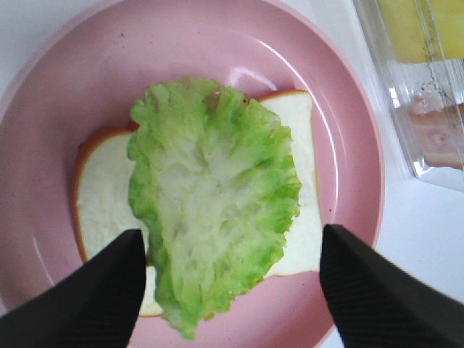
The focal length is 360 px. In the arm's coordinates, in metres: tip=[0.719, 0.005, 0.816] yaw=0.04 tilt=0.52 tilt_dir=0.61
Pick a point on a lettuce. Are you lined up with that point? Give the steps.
Lettuce: at (214, 185)
Where the gripper would land: (166, 205)
Error right in the image ~ 0.017 m
Error up in the image ~ 0.014 m
Image right, in the arm's axes = (cos(yaw), sin(yaw)) = (cos(0.04), sin(0.04)) = (0.999, 0.040)
Image up, in the arm's axes = (-sin(yaw), cos(yaw)) = (-0.040, 0.999)
Move = error right * image right + error up * image up = 0.017 * (0.999, 0.040) + 0.014 * (-0.040, 0.999) = (0.016, 0.015) m
Goal = tip + move = (0.719, 0.005) + (0.016, 0.015) = (0.735, 0.020) m
Length of the move = sqrt(0.016**2 + 0.015**2) = 0.022 m
Lined up (within 0.02 m)? 0.022 >= 0.02, so no
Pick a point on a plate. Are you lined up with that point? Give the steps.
Plate: at (80, 85)
Where the gripper would land: (166, 205)
Error right in the image ~ -0.041 m
Error up in the image ~ 0.060 m
Image right, in the arm's axes = (cos(yaw), sin(yaw)) = (cos(0.04), sin(0.04)) = (0.999, 0.040)
Image up, in the arm's axes = (-sin(yaw), cos(yaw)) = (-0.040, 0.999)
Move = error right * image right + error up * image up = -0.041 * (0.999, 0.040) + 0.060 * (-0.040, 0.999) = (-0.043, 0.058) m
Goal = tip + move = (0.719, 0.005) + (-0.043, 0.058) = (0.676, 0.063) m
Length of the move = sqrt((-0.043)**2 + 0.058**2) = 0.072 m
Lined up (within 0.02 m)? 0.072 >= 0.02, so no
